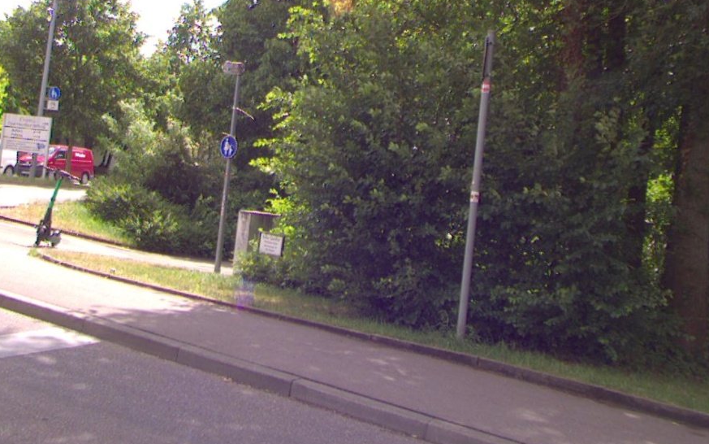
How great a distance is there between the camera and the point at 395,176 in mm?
9388

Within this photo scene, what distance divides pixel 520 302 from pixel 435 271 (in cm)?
129

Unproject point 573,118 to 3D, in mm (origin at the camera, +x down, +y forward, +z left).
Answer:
(-1041, 8565, -2234)

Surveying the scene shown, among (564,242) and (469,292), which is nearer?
(469,292)

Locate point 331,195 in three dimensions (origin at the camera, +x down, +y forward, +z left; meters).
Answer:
(-0.30, 9.17, 0.28)

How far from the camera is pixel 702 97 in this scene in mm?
9368

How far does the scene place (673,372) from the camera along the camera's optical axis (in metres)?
9.10

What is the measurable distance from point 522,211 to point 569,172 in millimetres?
1028

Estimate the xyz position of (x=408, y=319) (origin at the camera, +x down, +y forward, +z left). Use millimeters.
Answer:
(1019, 9070, -563)

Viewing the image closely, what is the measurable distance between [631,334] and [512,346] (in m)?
1.19

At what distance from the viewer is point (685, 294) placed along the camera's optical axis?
9.64m

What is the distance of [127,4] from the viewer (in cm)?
2842

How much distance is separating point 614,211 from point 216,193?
1517 cm

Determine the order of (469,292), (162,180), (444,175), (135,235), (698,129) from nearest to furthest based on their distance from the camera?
(469,292), (444,175), (698,129), (135,235), (162,180)

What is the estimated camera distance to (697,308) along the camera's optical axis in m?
9.61

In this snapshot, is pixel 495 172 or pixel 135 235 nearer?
pixel 495 172

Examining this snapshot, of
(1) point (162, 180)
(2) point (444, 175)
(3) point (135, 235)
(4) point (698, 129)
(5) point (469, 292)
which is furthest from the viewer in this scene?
(1) point (162, 180)

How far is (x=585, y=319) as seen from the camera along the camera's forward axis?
9.00 meters

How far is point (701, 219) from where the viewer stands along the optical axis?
31.4 feet

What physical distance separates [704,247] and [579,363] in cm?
215

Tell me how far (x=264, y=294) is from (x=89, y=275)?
245 centimetres

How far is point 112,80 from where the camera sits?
28.0 metres

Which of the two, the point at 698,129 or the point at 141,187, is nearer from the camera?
the point at 698,129
